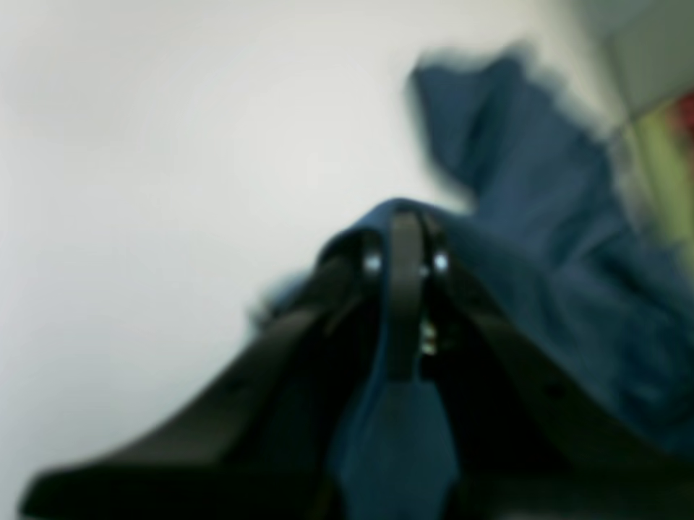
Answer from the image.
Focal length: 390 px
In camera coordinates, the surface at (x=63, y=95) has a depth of 161 mm.
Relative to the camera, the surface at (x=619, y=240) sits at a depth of 330 mm.
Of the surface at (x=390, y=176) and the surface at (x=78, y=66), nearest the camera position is the surface at (x=78, y=66).
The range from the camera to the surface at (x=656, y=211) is 452 mm.
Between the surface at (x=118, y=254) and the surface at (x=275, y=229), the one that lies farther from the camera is the surface at (x=275, y=229).
